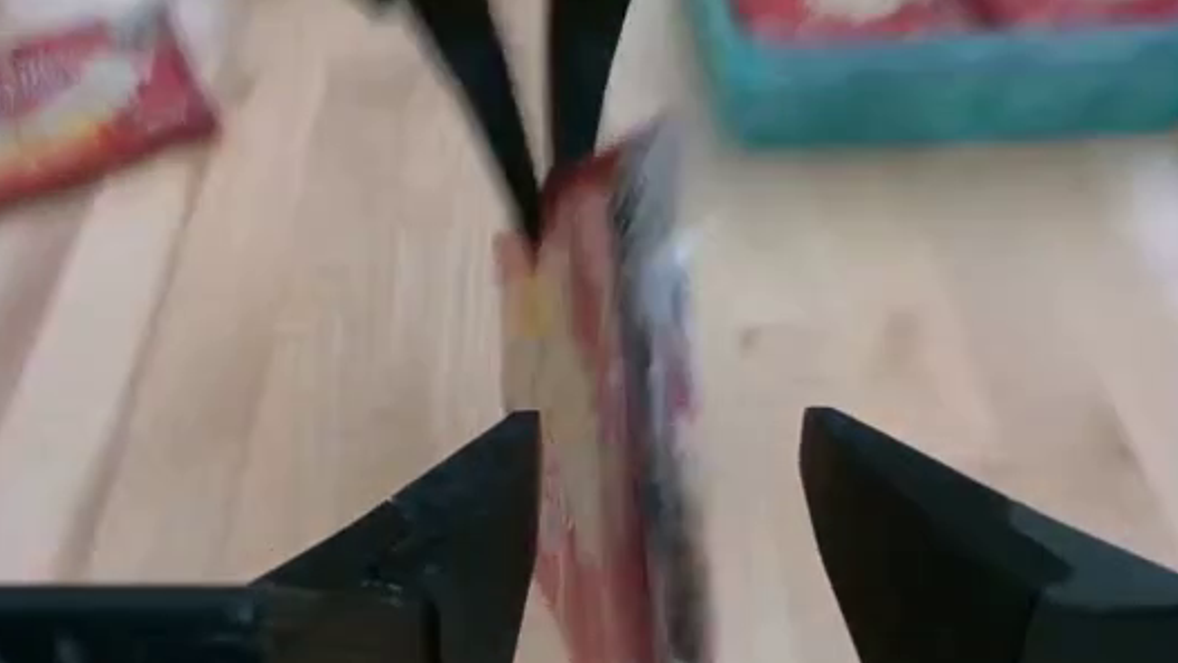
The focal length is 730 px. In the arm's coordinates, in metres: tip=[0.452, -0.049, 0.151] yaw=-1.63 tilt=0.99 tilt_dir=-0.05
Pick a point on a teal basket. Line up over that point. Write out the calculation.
Teal basket: pixel (1031, 83)
Going straight down, the gripper lands at: (665, 463)
Offset right in the image ≈ 0.179 m
Offset up in the image ≈ 0.220 m
Image right, in the arm's axes = (cos(yaw), sin(yaw)) = (cos(-1.63), sin(-1.63)) = (-0.059, -0.998)
Image up, in the arm's axes = (-sin(yaw), cos(yaw)) = (0.998, -0.059)
Move = offset right * image right + offset up * image up = 0.179 * (-0.059, -0.998) + 0.220 * (0.998, -0.059) = (0.209, -0.192) m
Target = tip + move = (0.452, -0.049) + (0.209, -0.192) = (0.661, -0.241) m
Distance to move = sqrt(0.209^2 + (-0.192)^2) = 0.284 m
Lined up to begin with (within 0.02 m)? 0.284 >= 0.02, so no
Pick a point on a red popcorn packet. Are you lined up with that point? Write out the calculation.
Red popcorn packet: pixel (5, 126)
Going straight down, the gripper lands at: (665, 463)
Offset right in the image ≈ -0.288 m
Offset up in the image ≈ 0.217 m
Image right, in the arm's axes = (cos(yaw), sin(yaw)) = (cos(-1.63), sin(-1.63)) = (-0.059, -0.998)
Image up, in the arm's axes = (-sin(yaw), cos(yaw)) = (0.998, -0.059)
Move = offset right * image right + offset up * image up = -0.288 * (-0.059, -0.998) + 0.217 * (0.998, -0.059) = (0.234, 0.275) m
Target = tip + move = (0.452, -0.049) + (0.234, 0.275) = (0.686, 0.226) m
Distance to move = sqrt(0.234^2 + 0.275^2) = 0.361 m
Lined up (within 0.02 m)? 0.361 >= 0.02, so no
